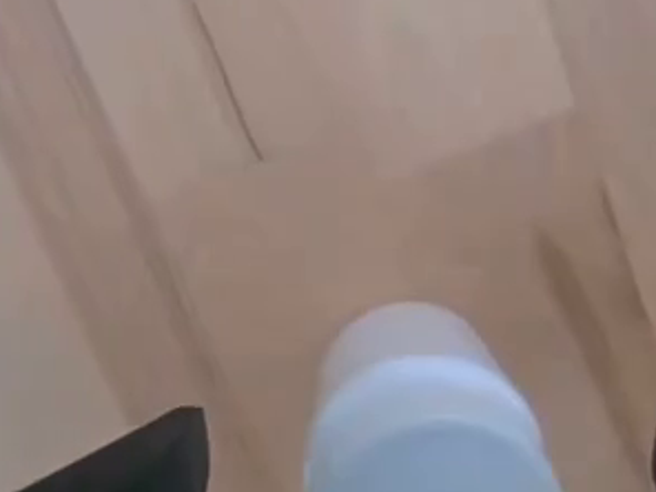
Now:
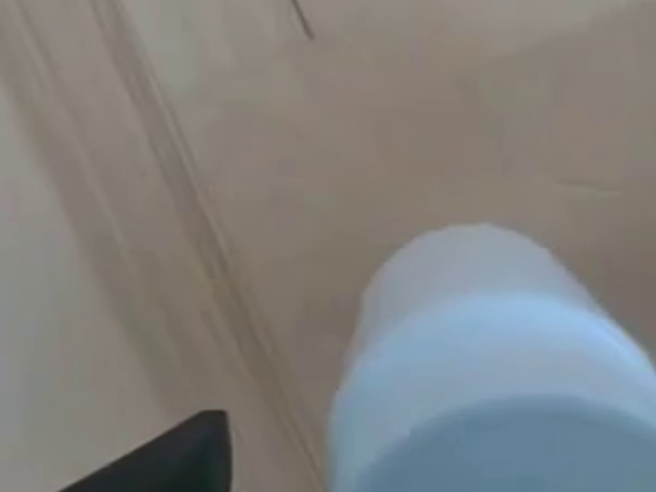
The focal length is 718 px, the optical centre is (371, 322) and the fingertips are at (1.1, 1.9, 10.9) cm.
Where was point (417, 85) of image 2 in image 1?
[342, 194]
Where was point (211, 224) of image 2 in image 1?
[180, 297]
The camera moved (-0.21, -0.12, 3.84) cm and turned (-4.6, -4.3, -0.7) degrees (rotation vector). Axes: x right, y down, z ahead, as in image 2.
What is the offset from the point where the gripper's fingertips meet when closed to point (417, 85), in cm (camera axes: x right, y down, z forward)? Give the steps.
Same point in image 1: (342, 194)
Lens distortion: small
Without the rotation = (342, 194) rotated by (4.6, 4.3, 0.7) degrees = (398, 134)
Parallax in y = 134 - 85 = 49 px
Pixels from centre = 134 - 322 = -188 px
Depth = (focal length * move down - pixels from centre * move ahead) / parallax = (718 * (-0.12) - (-188) * 3.84) / 49 = (-86.16 - (-721.92)) / 49 = 635.76 / 49 = 13.0 cm
Right of the camera = (x - centre x) * depth / focal length = (417 - 371) * 13.0 / 718 = 0.8 cm
Down from the camera = (y - centre y) * depth / focal length = (85 - 322) * 13.0 / 718 = -4.3 cm
From the fingertips = (right, down, depth) - fingertips = (0.8, -4.3, 13.0) - (1.1, 1.9, 10.9) = (-0.3, -6.2, 2.1) cm
Between the fingers? no
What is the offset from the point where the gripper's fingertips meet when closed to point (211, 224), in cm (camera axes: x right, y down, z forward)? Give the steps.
Same point in image 1: (180, 297)
Lens distortion: small
Without the rotation = (180, 297) rotated by (4.6, 4.3, 0.7) degrees = (236, 238)
Parallax in x = 236 - 211 = 25 px
Pixels from centre = 236 - 371 = -135 px
Depth = (focal length * move right - pixels from centre * move ahead) / parallax = (718 * (-0.21) - (-135) * 3.84) / 25 = (-150.78 - (-518.4)) / 25 = 367.62 / 25 = 14.7 cm
Right of the camera = (x - centre x) * depth / focal length = (211 - 371) * 14.7 / 718 = -3.3 cm
Down from the camera = (y - centre y) * depth / focal length = (224 - 322) * 14.7 / 718 = -2.0 cm
From the fingertips = (right, down, depth) - fingertips = (-3.3, -2.0, 14.7) - (1.1, 1.9, 10.9) = (-4.4, -3.9, 3.8) cm
Between the fingers? no
